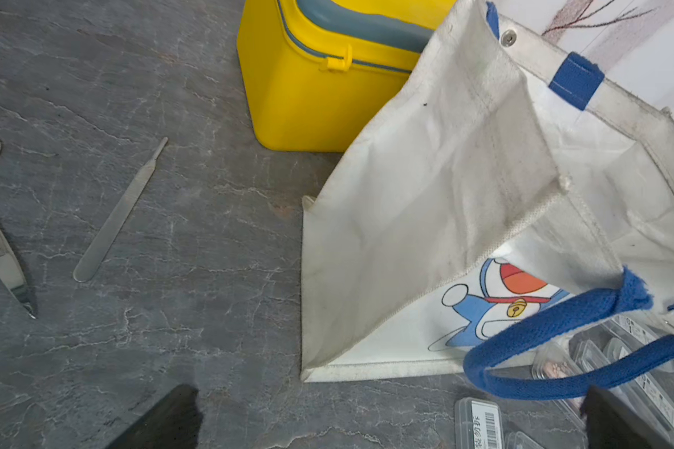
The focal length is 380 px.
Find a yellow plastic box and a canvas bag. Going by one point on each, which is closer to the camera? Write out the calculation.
Yellow plastic box: at (349, 2), depth ≈ 28.6 cm
Canvas bag: at (520, 209), depth ≈ 15.7 cm
Comparison: 15.7 < 28.6
Answer: canvas bag
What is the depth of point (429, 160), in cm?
23.9
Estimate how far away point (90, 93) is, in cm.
30.6
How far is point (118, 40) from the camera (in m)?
0.343
